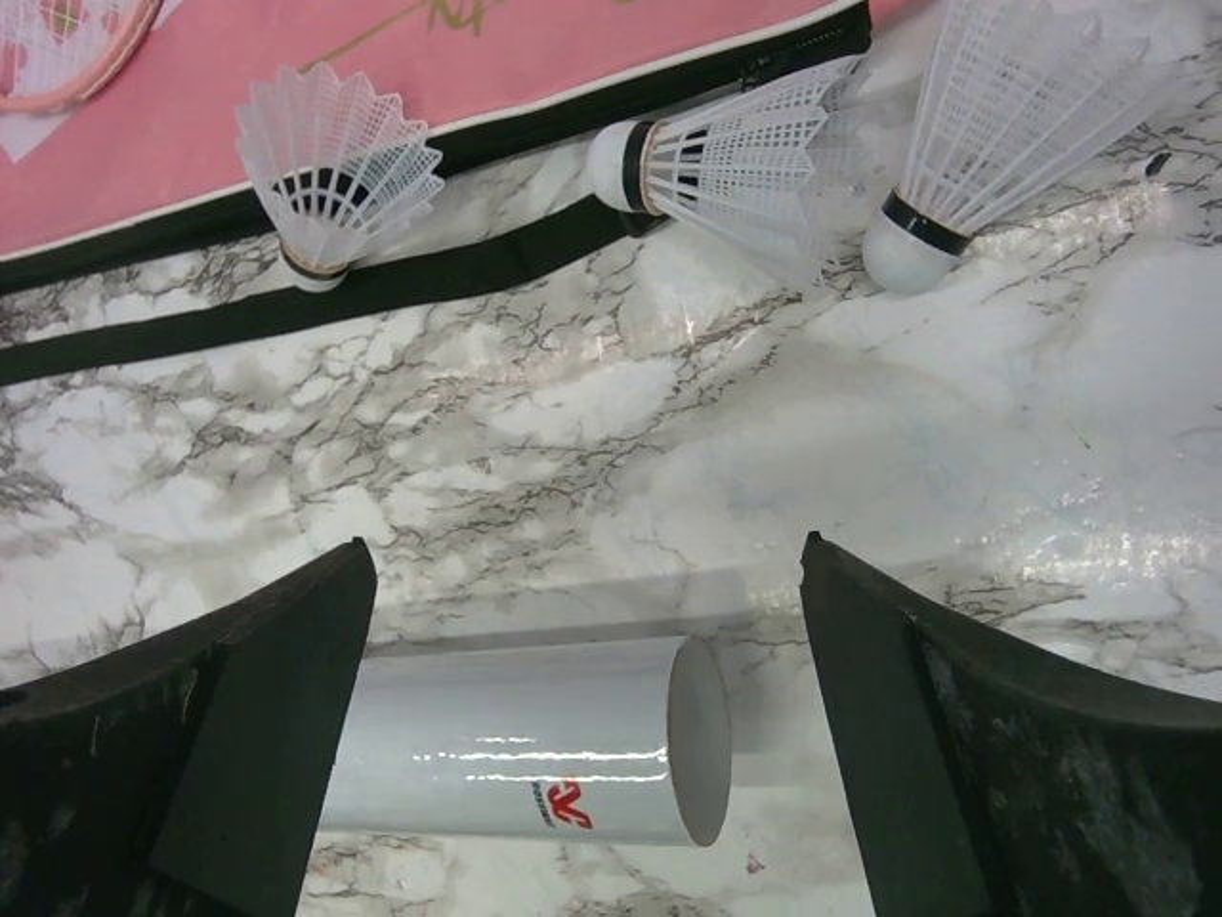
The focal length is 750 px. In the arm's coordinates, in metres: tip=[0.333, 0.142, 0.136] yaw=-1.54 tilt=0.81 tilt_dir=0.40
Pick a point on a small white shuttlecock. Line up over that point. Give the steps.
Small white shuttlecock: pixel (757, 167)
Where the gripper would land: (723, 476)
Error right in the image ≈ 0.020 m
Error up in the image ≈ 0.091 m
Image right, in the arm's axes = (cos(yaw), sin(yaw)) = (cos(-1.54), sin(-1.54)) = (0.031, -1.000)
Image up, in the arm's axes = (-sin(yaw), cos(yaw)) = (1.000, 0.031)
Move = error right * image right + error up * image up = 0.020 * (0.031, -1.000) + 0.091 * (1.000, 0.031) = (0.092, -0.017) m
Target = tip + move = (0.333, 0.142) + (0.092, -0.017) = (0.425, 0.125) m
Length of the move = sqrt(0.092^2 + (-0.017)^2) = 0.094 m
Already lined up (within 0.02 m)? 0.094 >= 0.02, so no
